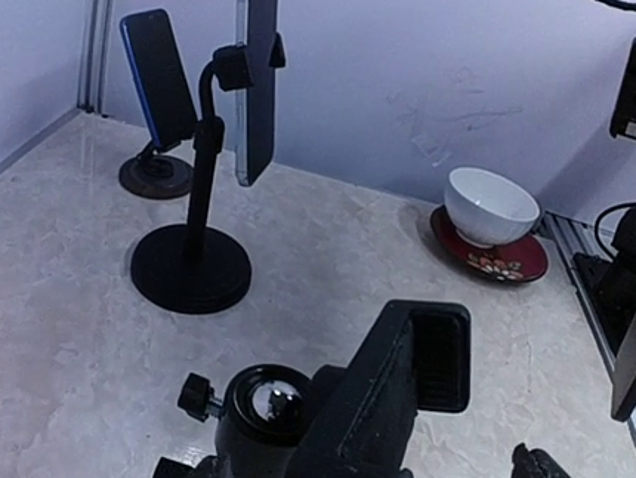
nearer to lens (point [77, 419] / point [621, 418]) = point [621, 418]
nearer to lens (point [484, 304] / point [6, 293]) = point [6, 293]
nearer to lens (point [255, 409] / point [117, 0]) = point [255, 409]
point [117, 0] ↔ point [621, 418] distance (cm) = 76.9
point [107, 367] depth (cm) = 36.6
distance from point [77, 419] to point [107, 367] (cm) = 5.2
